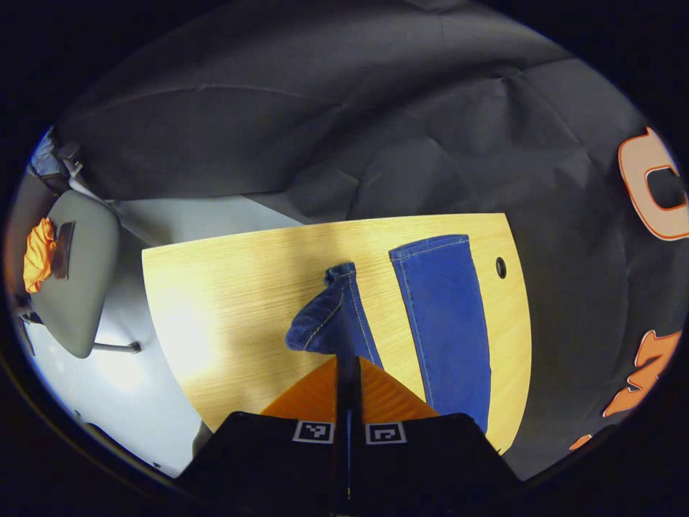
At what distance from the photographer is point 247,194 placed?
108.3 centimetres

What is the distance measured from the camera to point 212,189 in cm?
82.2

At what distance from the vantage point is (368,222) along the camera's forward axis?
1.076 ft

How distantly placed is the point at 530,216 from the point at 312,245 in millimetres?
659

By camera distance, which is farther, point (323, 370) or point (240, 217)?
point (240, 217)

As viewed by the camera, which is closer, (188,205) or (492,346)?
(492,346)

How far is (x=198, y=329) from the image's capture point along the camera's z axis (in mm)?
190

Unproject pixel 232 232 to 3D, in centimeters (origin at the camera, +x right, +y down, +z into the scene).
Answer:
(-56.4, -15.2, 105.1)

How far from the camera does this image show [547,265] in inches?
19.21

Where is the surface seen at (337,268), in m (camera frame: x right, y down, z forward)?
(-0.008, 0.014, 0.275)

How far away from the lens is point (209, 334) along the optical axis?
194mm

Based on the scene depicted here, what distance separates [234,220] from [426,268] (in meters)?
1.02

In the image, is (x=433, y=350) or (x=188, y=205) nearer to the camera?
(x=433, y=350)

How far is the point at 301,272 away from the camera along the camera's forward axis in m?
0.26

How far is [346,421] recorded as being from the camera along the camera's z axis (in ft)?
0.24

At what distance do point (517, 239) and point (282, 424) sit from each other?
0.79 m

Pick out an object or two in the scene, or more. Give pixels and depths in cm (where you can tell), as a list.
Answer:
- jeans [444, 316]: 34.5 cm
- orange cloth [39, 253]
- grey chair [75, 280]

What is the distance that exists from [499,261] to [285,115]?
704mm
